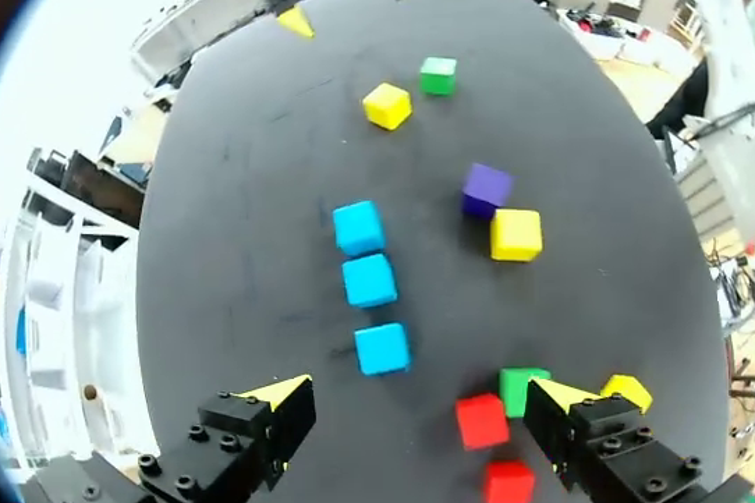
Which side of the blue cube located at 382,344 is the inner side, facing the yellow cube located at 514,226, in the image, right or left?
[a] left
[b] right
-> [b] right
A bar sliding in from the right side of the image would reach which one last, the yellow cube located at 514,226 or the blue cube located at 382,344?
[a] the yellow cube
[b] the blue cube
-> [b] the blue cube
